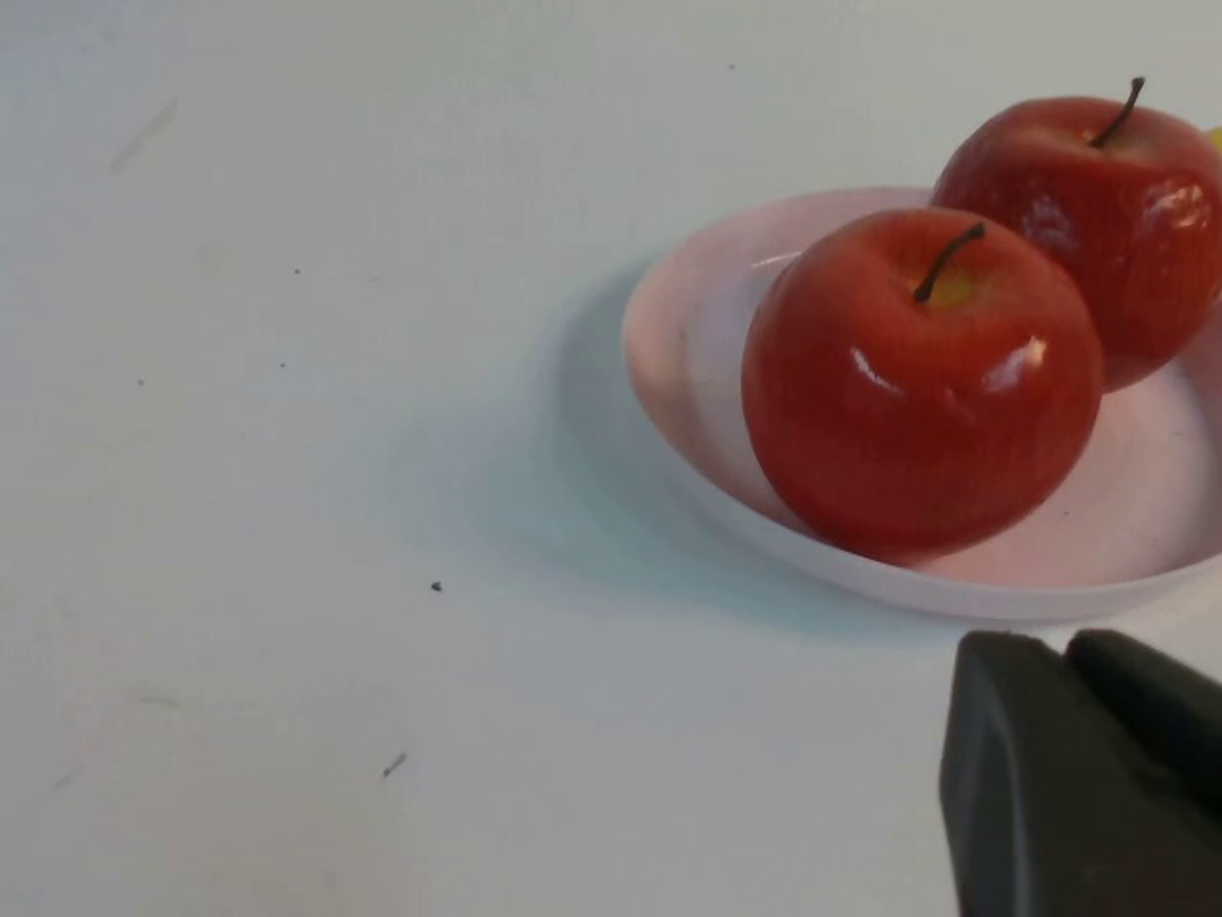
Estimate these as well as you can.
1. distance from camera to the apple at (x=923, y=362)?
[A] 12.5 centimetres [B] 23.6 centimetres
B
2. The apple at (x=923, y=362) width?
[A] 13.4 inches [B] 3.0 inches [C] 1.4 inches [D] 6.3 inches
B
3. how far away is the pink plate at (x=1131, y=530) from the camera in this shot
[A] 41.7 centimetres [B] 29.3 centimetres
B
